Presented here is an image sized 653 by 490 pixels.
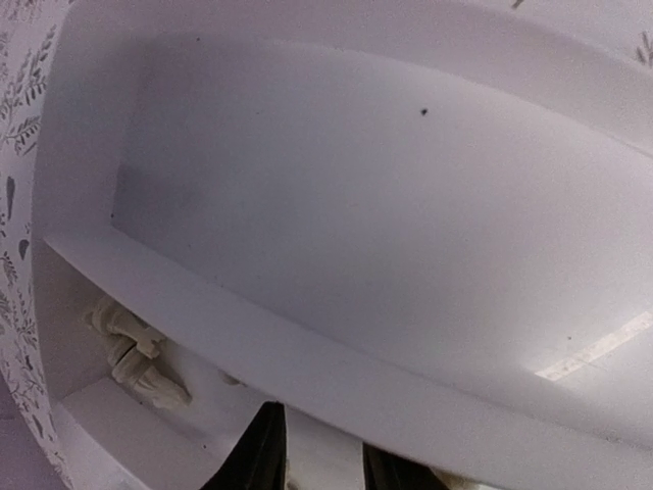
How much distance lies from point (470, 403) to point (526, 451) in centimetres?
2.1

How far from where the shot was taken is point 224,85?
3.73 inches

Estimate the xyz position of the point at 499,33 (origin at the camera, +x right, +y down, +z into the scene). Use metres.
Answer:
(0.044, -0.052, 0.069)

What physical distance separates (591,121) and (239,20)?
103mm

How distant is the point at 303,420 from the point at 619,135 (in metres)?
0.123

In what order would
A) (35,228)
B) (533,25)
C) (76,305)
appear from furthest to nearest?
1. (76,305)
2. (35,228)
3. (533,25)

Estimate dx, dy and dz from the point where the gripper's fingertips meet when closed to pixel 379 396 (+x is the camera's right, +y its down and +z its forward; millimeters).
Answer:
(13, -14, -15)

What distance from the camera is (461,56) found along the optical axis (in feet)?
0.241

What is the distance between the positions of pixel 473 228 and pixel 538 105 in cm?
3.5

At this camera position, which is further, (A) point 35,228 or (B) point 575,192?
(A) point 35,228

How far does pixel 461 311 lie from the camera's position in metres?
0.082

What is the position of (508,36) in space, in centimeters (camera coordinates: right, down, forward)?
(4.6, -5.1, 6.8)

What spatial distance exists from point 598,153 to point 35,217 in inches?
6.50

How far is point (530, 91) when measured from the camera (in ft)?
0.226

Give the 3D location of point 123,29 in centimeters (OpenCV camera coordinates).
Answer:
(-6.9, -7.3, 9.1)

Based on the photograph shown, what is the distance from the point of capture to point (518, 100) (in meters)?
0.070

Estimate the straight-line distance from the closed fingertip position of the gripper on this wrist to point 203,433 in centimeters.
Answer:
6.3

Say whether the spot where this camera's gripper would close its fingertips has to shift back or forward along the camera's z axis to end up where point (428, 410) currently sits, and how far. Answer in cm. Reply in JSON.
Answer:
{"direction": "back", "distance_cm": 1.7}

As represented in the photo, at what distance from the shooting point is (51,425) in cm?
20.4

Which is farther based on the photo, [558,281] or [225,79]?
[225,79]

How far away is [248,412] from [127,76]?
0.128 metres

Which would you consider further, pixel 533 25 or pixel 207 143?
pixel 207 143

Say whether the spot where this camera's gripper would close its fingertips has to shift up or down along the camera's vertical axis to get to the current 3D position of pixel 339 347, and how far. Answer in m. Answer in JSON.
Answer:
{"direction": "up", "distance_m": 0.022}

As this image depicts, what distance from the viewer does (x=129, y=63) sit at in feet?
0.329

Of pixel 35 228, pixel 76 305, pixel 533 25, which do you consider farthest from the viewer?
pixel 76 305

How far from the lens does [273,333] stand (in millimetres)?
93

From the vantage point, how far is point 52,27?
5.17 inches
